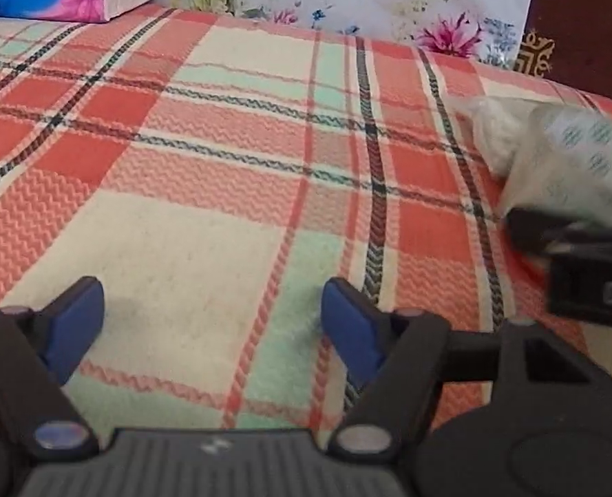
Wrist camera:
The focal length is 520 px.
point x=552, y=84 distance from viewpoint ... 0.38 m
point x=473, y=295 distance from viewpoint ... 0.18 m
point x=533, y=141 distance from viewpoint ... 0.20 m
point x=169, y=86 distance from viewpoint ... 0.26 m
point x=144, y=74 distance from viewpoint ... 0.26 m
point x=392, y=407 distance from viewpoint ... 0.07 m
